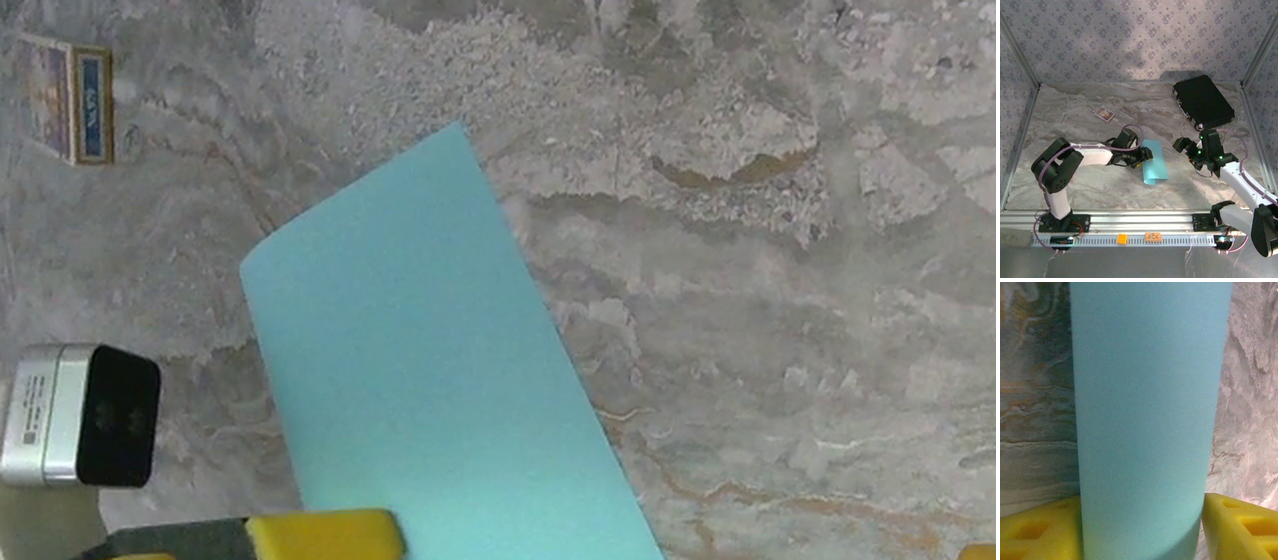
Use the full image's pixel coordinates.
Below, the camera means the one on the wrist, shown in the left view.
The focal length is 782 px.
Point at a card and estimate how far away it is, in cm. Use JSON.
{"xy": [73, 99], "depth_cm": 38.5}
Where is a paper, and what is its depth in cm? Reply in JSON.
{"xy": [480, 495], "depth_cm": 23.2}
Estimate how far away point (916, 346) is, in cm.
14.8
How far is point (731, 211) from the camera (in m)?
0.17
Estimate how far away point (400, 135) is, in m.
0.24
